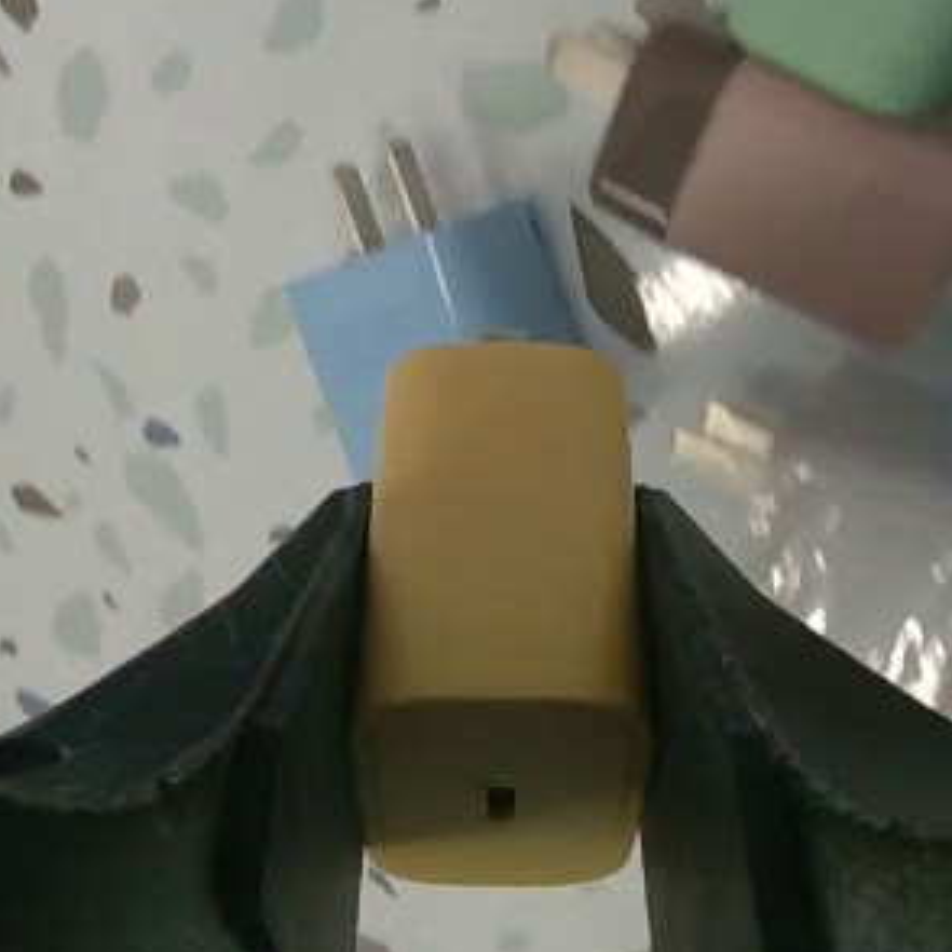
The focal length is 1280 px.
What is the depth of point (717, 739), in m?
0.086
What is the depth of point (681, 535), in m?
0.126
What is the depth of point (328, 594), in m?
0.111
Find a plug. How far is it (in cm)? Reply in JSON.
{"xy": [471, 276], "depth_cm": 19.8}
